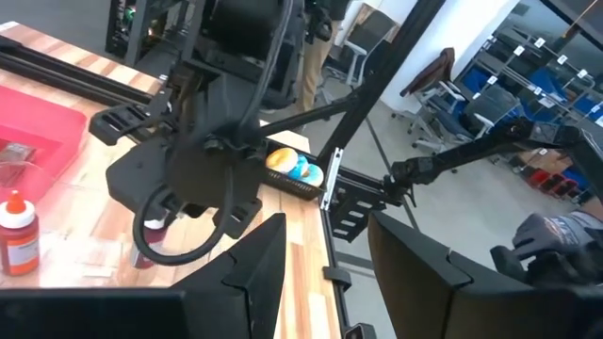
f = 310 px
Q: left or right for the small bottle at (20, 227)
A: Aligning the TCP with the small bottle at (20, 227) requires a shift to the left.
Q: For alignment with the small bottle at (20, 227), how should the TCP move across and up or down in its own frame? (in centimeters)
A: To line the gripper up with the small bottle at (20, 227) in its own frame, it should move 29.9 centimeters left and 10.2 centimeters down.
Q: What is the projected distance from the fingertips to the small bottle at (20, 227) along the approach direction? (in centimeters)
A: Projected onto the approach axis, the distance from the fingertips to the small bottle at (20, 227) comes to 17.2 centimeters.
